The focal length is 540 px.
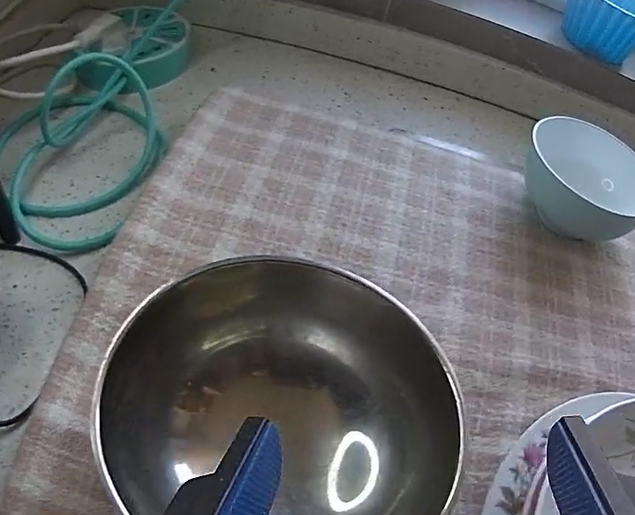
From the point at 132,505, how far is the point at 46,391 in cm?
10.9

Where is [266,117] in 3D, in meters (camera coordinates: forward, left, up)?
(0.405, 0.041, 0.106)

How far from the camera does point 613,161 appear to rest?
38.4cm

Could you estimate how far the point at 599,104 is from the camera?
0.50m

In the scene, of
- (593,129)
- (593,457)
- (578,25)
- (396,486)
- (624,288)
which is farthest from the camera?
(578,25)

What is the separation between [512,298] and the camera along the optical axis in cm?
33.7

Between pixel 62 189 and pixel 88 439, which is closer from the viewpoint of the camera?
pixel 88 439

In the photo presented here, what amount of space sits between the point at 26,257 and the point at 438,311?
276 millimetres

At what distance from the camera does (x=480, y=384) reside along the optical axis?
0.29m

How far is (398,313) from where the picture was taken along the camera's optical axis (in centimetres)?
23.1

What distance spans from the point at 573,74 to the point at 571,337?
1.041ft

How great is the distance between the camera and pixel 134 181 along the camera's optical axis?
381 millimetres

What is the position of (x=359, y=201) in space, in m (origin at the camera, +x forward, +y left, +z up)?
(0.366, -0.028, 0.038)

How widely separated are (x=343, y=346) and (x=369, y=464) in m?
0.05

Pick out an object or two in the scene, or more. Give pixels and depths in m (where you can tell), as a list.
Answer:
- large steel bowl (279, 369): 0.241 m
- pale blue bowl (588, 180)
- checked cloth (354, 193): 0.371 m

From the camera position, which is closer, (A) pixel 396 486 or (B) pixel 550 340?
(A) pixel 396 486

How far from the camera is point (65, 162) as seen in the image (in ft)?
1.28

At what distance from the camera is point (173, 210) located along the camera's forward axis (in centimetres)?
33.1
